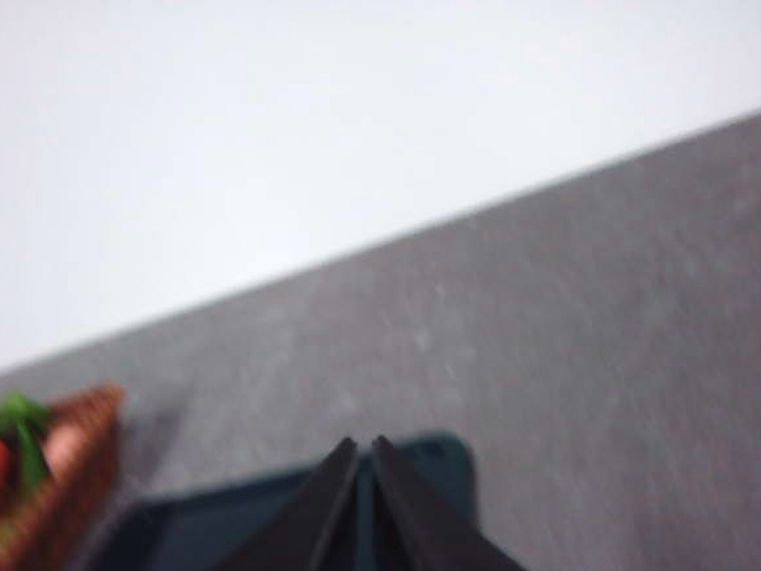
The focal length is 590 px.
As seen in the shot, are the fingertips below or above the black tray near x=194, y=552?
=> Above
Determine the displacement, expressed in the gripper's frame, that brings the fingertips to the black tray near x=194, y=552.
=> 4.2 inches to the left; 8.1 inches down; 7.5 inches forward
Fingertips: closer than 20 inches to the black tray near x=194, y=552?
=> Yes
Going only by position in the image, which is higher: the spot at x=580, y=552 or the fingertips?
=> The fingertips
